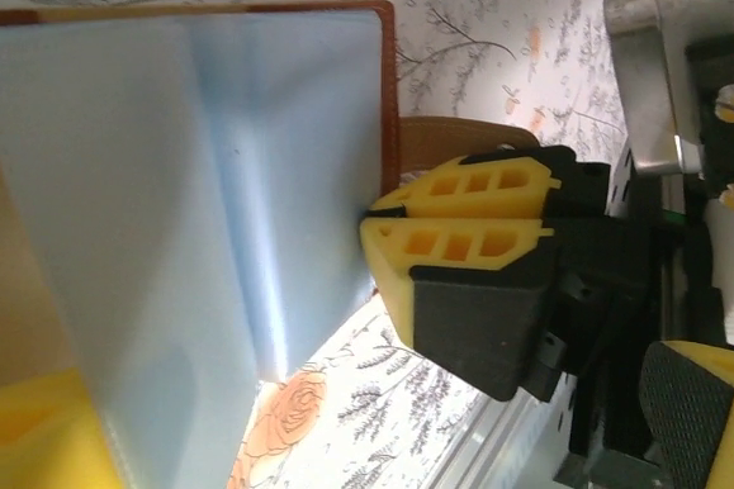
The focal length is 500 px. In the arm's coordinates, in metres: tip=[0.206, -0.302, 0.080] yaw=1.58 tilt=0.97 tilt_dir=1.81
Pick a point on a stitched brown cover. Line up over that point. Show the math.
Stitched brown cover: at (52, 14)
Going straight down, the gripper lands at: (244, 292)
Error right in the image ~ -0.026 m
Error up in the image ~ 0.066 m
Image right, in the arm's axes = (cos(yaw), sin(yaw)) = (cos(1.58), sin(1.58)) = (-0.009, 1.000)
Image up, in the arm's axes = (-sin(yaw), cos(yaw)) = (-1.000, -0.009)
Move = error right * image right + error up * image up = -0.026 * (-0.009, 1.000) + 0.066 * (-1.000, -0.009) = (-0.066, -0.027) m
Target = tip + move = (0.206, -0.302) + (-0.066, -0.027) = (0.140, -0.329) m
Distance to move = sqrt((-0.066)**2 + (-0.027)**2) = 0.071 m
Lined up to begin with (within 0.02 m)? 0.071 >= 0.02, so no
